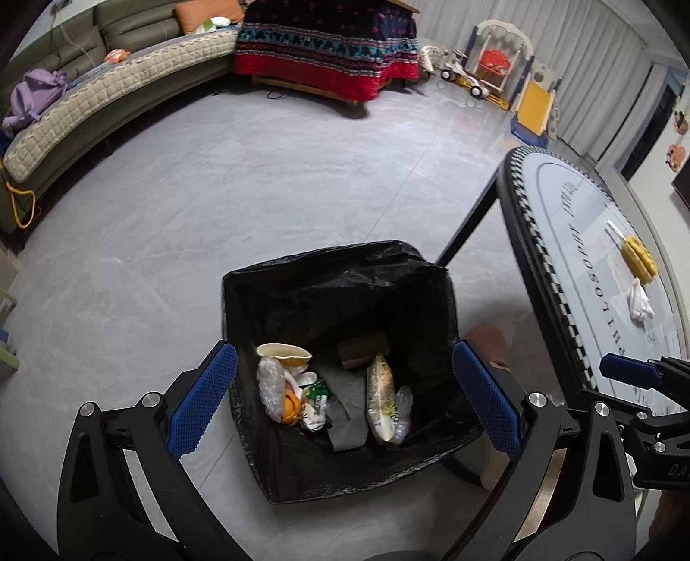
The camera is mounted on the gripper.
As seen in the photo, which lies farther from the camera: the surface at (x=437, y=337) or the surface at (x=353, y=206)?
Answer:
the surface at (x=353, y=206)
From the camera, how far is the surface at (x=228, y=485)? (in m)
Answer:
0.371 m
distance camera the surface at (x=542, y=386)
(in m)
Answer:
0.638 m
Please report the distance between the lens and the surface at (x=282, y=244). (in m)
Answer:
0.701 m
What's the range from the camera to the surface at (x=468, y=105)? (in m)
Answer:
1.840 m
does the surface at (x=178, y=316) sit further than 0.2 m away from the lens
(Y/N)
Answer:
Y
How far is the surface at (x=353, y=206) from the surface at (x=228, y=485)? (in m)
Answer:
0.827 m
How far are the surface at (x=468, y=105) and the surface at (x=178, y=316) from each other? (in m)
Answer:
2.544 m
